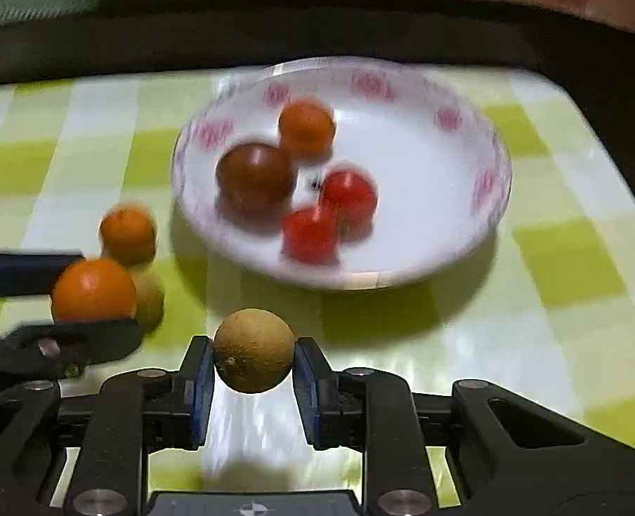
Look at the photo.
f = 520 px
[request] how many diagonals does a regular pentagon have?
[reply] a regular pentagon has five diagonals.
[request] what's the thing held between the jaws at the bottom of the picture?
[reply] a small round tan fruit
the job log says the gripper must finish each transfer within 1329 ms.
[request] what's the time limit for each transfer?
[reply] each transfer has to be done within 1329 ms.
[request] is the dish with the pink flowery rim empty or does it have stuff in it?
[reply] it has a few small round fruits in it, with plenty of room left.
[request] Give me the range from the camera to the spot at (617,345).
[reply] That's 22.9 cm.
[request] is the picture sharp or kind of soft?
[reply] it's a bit soft and blurry, especially toward the back.
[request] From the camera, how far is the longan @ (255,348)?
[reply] About 14.2 cm.
